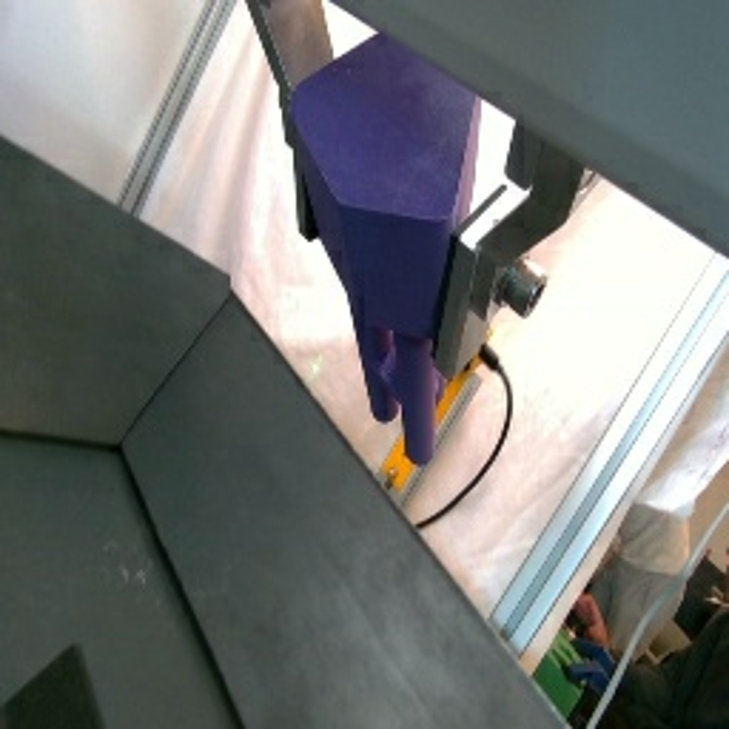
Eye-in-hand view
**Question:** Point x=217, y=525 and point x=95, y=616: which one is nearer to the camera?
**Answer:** Point x=95, y=616.

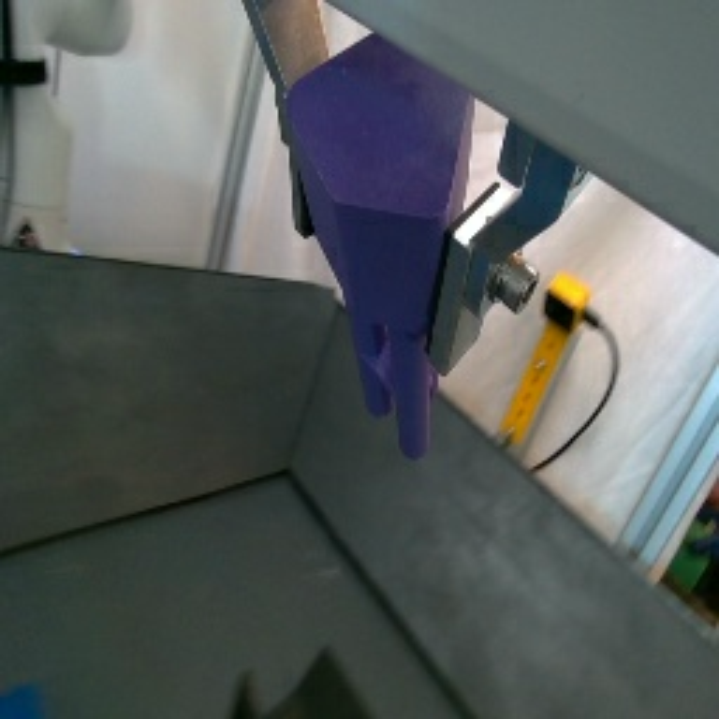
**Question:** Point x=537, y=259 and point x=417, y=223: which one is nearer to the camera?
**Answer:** Point x=417, y=223.

